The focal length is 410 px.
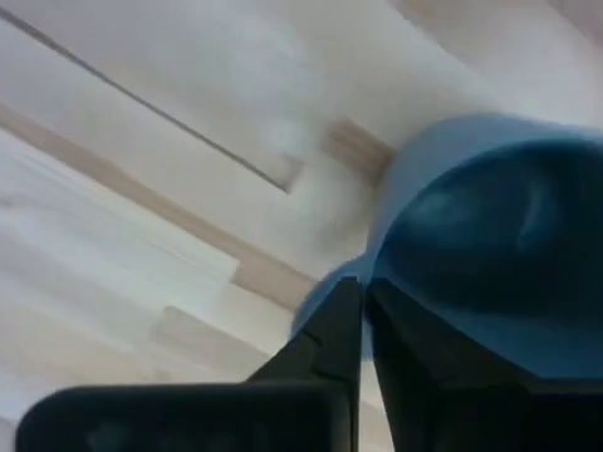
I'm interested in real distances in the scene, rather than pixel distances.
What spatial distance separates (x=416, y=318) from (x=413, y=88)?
0.362 feet

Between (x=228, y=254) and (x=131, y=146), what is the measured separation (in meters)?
0.06

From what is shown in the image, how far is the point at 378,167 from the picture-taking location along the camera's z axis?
6.83 inches

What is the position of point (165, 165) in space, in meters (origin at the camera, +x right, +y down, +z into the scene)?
(-0.058, -0.026, 0.183)

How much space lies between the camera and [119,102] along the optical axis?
174 millimetres

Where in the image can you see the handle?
[320,295]

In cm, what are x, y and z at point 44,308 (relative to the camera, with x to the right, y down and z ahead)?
(-13.1, 4.2, 22.1)

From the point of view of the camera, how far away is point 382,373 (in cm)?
9.2

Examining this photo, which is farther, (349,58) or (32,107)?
(32,107)

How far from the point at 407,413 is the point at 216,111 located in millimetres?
138

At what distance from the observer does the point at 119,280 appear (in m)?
0.21

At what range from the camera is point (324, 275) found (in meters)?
0.20

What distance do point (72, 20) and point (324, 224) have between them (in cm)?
12.7

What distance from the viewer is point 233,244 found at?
0.20m

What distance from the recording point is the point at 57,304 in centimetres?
21.9

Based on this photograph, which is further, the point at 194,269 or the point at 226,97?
the point at 194,269

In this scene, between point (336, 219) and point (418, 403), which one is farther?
point (336, 219)

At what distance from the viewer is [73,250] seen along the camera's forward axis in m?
0.20
